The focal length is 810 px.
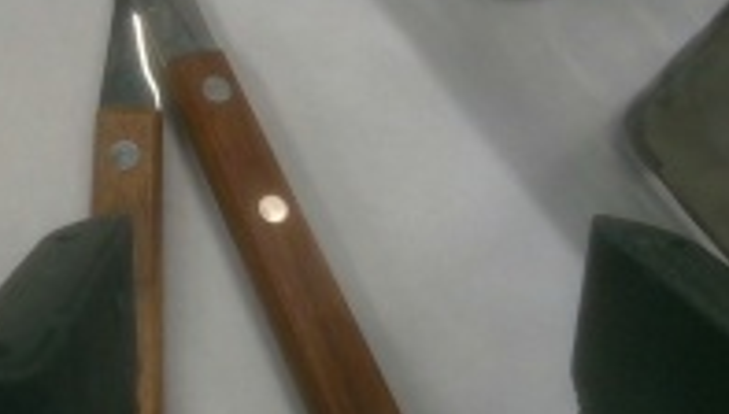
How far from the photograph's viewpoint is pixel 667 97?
162 mm

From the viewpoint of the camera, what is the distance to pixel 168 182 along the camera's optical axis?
166mm

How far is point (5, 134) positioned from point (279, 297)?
70 mm

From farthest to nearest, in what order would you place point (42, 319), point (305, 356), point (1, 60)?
point (1, 60)
point (305, 356)
point (42, 319)

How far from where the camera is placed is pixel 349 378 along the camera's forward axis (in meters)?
0.147

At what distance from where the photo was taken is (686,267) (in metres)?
0.087

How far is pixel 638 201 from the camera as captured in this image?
0.575 feet

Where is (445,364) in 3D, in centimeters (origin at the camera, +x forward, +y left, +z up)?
(16.2, -1.6, -3.1)

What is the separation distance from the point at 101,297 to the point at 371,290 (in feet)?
0.289

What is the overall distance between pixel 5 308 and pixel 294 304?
79 mm

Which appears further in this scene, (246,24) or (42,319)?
(246,24)

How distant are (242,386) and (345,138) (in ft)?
0.184

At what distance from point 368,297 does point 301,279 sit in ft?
0.061

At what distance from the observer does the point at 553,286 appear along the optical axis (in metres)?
0.168

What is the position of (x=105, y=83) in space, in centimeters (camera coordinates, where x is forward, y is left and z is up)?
(16.1, 5.3, 2.5)

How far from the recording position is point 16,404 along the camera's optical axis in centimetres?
6.4

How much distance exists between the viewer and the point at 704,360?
0.078 metres

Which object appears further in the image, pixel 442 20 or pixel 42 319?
pixel 442 20

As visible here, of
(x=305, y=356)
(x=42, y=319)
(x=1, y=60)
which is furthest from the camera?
(x=1, y=60)

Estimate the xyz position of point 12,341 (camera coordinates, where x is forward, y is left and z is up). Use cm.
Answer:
(6.8, 3.1, -1.2)

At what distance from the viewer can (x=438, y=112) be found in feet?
0.579

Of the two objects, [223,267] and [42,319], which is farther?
[223,267]

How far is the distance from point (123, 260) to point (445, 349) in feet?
0.287
